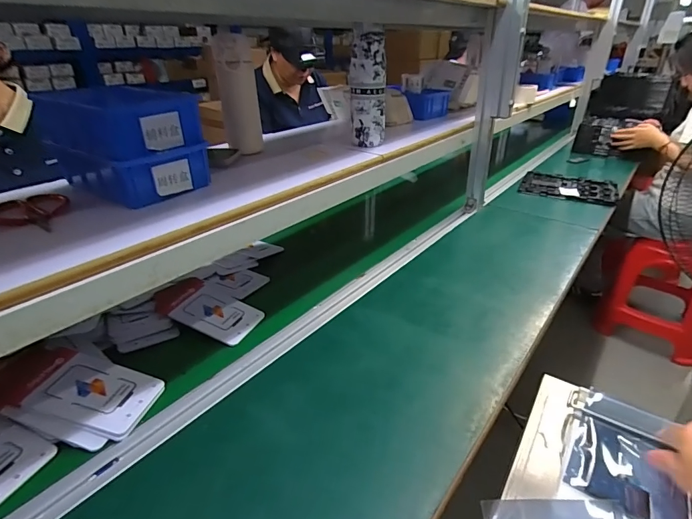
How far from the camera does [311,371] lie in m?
0.539

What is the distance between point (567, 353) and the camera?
1.357 metres

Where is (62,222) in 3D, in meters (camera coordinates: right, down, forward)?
(-0.321, -0.042, 0.468)

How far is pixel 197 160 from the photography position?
552 millimetres

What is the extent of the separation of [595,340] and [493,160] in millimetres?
1052

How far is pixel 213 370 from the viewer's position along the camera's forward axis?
1.875ft

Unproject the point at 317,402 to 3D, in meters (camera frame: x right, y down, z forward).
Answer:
(-0.035, 0.181, 0.506)

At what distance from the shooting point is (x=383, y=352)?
1.904 feet

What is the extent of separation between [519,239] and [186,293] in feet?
2.509

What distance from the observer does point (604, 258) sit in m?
1.659

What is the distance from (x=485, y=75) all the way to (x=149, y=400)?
92.8 centimetres

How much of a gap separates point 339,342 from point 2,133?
0.928m

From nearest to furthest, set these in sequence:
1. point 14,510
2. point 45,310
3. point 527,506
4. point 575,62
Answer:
1. point 527,506
2. point 45,310
3. point 14,510
4. point 575,62

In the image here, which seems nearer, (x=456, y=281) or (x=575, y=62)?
(x=456, y=281)

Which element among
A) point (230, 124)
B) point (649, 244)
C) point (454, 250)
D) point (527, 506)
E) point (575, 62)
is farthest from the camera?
point (575, 62)

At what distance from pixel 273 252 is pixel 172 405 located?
39.4cm

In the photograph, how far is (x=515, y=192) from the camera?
1190mm

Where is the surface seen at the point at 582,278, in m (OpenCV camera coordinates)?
(1.046, 0.084, 1.729)

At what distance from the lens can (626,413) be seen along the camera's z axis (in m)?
0.500

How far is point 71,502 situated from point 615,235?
1820 mm

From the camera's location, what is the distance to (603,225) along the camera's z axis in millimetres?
998

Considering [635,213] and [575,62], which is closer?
[635,213]

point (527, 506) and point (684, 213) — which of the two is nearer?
point (527, 506)
